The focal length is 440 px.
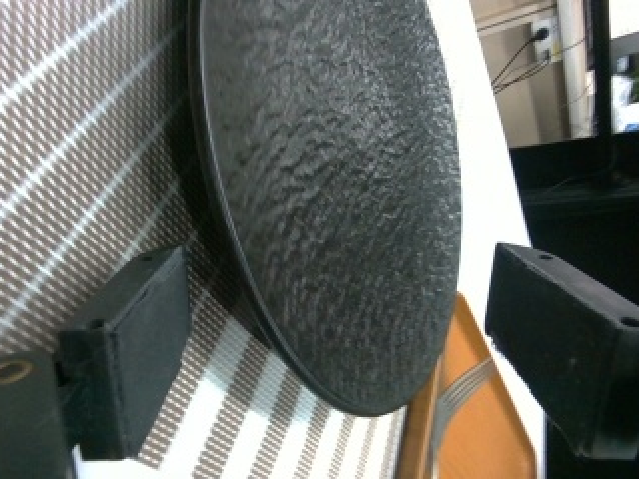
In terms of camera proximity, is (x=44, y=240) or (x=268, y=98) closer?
(x=44, y=240)

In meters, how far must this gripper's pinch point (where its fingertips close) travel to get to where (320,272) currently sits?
0.036

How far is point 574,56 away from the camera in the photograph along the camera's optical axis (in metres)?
1.519

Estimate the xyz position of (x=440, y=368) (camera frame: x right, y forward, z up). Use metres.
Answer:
(0.074, 0.268, -0.079)

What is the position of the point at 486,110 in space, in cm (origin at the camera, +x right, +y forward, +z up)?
(17.9, 47.0, 13.9)

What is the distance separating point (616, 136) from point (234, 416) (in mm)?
1587

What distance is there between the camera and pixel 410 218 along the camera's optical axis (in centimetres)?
22.1

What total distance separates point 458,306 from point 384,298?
5.25 inches

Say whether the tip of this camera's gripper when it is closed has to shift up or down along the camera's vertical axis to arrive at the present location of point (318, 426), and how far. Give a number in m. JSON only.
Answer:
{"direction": "down", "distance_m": 0.066}

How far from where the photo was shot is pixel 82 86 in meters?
0.094

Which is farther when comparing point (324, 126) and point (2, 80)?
point (324, 126)

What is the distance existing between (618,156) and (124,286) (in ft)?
5.431

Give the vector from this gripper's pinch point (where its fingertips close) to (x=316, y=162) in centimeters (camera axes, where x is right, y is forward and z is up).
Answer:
(-0.7, 4.0, 3.5)

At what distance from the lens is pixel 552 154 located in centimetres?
145.0

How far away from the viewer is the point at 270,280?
11.5cm

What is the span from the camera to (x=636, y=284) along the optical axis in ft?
4.547

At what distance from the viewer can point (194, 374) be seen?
11.8 cm

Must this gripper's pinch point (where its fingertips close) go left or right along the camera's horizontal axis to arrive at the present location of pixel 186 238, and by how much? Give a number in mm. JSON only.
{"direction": "left", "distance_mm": 42}

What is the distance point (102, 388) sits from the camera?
6.2 centimetres

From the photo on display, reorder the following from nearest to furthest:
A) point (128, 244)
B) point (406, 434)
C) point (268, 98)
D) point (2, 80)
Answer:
point (2, 80)
point (128, 244)
point (268, 98)
point (406, 434)

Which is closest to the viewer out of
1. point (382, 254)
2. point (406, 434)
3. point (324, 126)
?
point (324, 126)

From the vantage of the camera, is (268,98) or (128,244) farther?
(268,98)

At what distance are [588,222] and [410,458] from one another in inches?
57.61

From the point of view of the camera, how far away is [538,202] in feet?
4.780

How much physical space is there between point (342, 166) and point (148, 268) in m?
0.106

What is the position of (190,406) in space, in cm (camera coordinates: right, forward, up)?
(-3.5, 11.7, -4.6)
